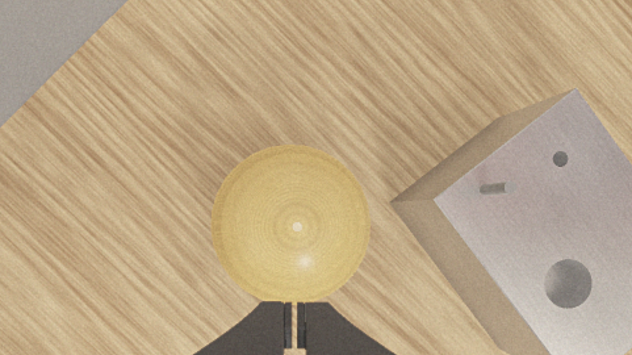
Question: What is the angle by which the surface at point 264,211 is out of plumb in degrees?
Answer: 67°

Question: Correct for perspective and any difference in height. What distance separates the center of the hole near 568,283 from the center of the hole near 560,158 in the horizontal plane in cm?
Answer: 4.7 cm

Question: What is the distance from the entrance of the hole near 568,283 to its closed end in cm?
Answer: 1.2 cm

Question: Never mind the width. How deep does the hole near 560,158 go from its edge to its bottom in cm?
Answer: 0.8 cm

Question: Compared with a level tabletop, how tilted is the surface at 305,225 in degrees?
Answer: 7°

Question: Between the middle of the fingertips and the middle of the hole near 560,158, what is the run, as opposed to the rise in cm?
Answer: 11.3 cm

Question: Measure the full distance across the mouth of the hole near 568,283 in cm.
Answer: 1.9 cm

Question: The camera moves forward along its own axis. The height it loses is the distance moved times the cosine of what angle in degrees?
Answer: 8°

